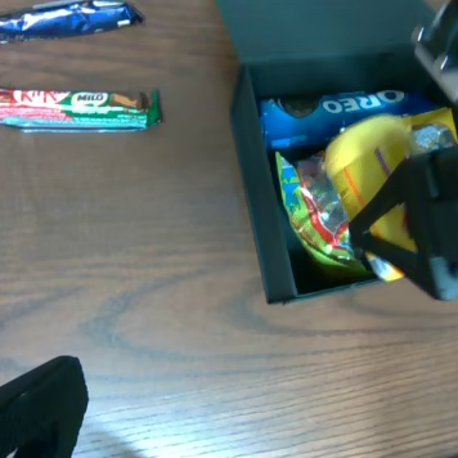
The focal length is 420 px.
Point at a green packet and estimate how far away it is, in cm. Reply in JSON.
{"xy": [31, 109], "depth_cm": 32.5}
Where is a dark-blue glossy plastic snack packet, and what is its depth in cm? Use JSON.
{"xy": [57, 19], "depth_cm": 34.6}
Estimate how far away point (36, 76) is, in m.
0.357
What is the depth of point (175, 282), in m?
0.348
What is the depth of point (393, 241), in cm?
23.4
